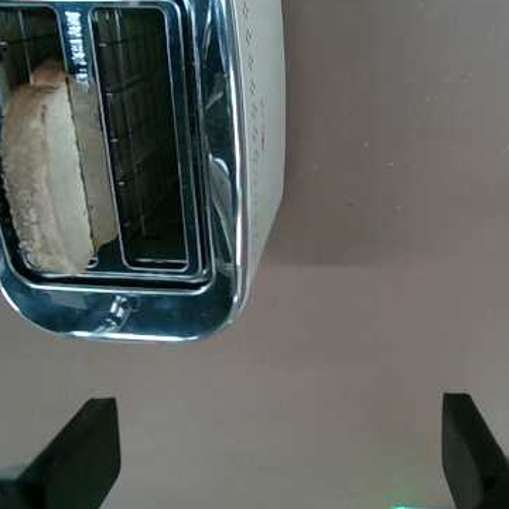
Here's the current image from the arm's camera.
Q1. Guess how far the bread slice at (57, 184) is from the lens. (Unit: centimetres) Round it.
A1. Depth: 25 centimetres.

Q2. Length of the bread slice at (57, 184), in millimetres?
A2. Looks like 102 millimetres.

